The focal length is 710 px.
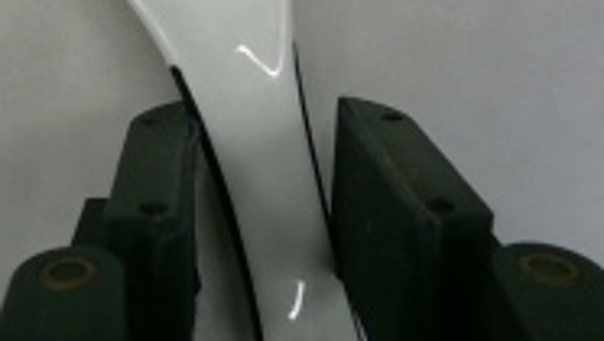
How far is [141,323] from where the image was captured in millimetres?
70

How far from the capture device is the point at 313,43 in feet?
0.38

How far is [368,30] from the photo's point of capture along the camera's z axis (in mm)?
119

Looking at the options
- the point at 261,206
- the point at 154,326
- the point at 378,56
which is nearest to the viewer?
the point at 154,326

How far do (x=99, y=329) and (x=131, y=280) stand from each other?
0.033ft

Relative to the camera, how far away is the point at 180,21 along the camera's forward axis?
10.1 cm

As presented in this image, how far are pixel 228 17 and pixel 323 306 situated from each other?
4.3cm

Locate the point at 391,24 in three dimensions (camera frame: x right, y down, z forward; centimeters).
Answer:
(1.5, -2.5, 12.0)

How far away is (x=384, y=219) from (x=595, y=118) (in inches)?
2.75

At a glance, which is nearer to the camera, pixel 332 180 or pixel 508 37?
pixel 332 180

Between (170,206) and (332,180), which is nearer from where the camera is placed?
(170,206)

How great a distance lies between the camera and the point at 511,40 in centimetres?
12.8

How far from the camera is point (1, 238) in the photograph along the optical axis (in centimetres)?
10.1

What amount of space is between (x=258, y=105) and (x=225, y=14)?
1.4 cm

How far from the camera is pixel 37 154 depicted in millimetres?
102

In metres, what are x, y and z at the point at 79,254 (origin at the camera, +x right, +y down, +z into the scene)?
(-0.022, 0.008, 0.068)

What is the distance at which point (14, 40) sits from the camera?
100mm

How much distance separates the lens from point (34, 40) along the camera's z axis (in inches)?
3.98

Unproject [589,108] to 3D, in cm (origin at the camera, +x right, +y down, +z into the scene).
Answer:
(5.1, -1.1, 13.3)

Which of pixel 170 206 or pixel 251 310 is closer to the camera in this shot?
pixel 170 206

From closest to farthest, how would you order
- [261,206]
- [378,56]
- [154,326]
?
1. [154,326]
2. [261,206]
3. [378,56]

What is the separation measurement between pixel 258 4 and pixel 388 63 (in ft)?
0.09
